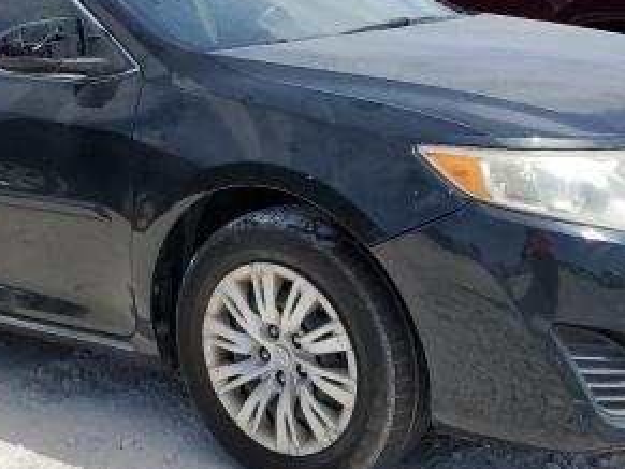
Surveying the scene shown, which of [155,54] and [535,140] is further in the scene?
[155,54]

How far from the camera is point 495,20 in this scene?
420 cm

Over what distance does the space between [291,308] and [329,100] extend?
537 millimetres

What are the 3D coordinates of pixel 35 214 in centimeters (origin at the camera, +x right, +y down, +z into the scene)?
(-83, -6, 352)

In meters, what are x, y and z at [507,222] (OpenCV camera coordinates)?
(0.44, -0.03, 2.70)

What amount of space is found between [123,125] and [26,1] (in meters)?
0.69

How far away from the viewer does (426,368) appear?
291cm

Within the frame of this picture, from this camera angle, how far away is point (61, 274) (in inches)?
138

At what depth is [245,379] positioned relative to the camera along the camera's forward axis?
3152 millimetres

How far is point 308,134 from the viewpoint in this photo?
2970mm

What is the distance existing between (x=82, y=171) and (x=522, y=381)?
55.0 inches

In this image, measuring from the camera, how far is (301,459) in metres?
3.10

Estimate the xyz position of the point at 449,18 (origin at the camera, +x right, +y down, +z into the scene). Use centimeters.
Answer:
(49, -77, 420)

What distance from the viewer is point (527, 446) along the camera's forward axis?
9.29ft

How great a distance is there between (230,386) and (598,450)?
0.97m

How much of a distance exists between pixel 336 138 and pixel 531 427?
822 mm

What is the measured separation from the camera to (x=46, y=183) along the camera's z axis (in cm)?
347

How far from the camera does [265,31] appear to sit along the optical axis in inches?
140

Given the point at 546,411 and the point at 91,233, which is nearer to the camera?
the point at 546,411

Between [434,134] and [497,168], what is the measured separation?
17 cm

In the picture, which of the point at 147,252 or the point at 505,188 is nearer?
the point at 505,188
